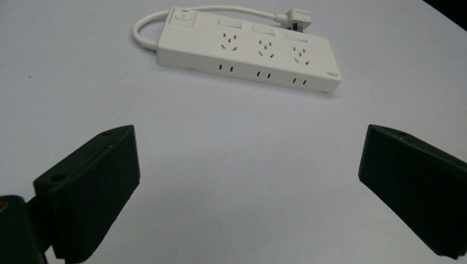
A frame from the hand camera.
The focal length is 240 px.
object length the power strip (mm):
209
